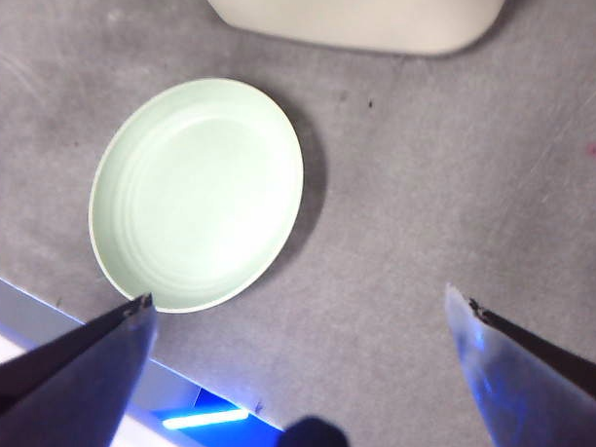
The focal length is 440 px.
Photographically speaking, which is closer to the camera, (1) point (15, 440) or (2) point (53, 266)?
(1) point (15, 440)

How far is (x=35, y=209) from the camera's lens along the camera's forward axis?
44.3cm

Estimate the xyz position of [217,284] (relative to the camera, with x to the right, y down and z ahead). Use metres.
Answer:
(-0.062, 0.048, 0.342)

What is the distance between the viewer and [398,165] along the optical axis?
328 millimetres

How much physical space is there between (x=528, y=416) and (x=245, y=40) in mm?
390

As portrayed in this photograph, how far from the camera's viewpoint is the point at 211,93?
37.7cm

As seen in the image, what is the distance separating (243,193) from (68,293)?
0.193 m

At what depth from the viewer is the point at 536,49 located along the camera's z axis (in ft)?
1.025

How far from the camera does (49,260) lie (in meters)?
0.422

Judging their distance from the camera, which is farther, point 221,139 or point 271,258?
point 221,139

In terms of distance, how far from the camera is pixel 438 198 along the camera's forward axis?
0.312 metres

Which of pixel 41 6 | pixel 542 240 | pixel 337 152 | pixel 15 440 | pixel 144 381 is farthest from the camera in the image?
pixel 41 6

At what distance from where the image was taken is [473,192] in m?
0.305

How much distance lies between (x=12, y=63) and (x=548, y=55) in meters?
0.546

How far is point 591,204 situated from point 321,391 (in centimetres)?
21.7

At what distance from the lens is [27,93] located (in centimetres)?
48.6

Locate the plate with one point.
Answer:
[195, 194]

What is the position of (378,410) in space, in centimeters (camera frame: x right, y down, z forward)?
(5.4, 12.6, 29.6)
